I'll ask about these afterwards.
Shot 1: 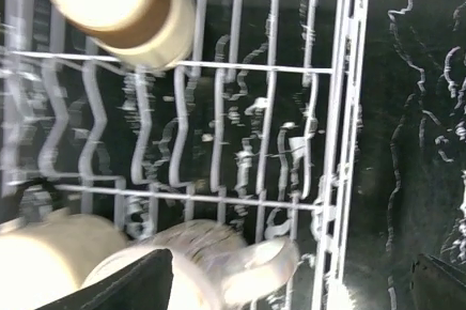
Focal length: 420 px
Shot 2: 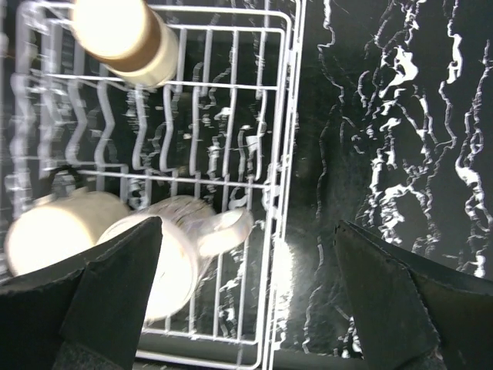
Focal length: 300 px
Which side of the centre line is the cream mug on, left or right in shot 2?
left
